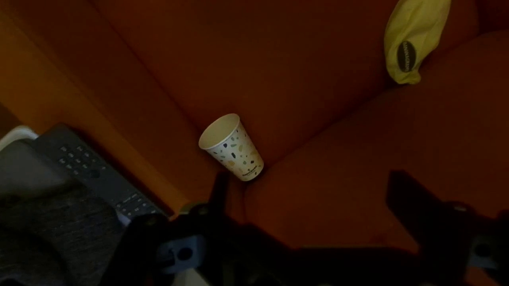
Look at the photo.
Input: Would you say the white cup is wider than 4.5 inches?
Output: No.
Input: Measure the white cup for me, longest side. Roughly is fine.
Output: 5 inches.
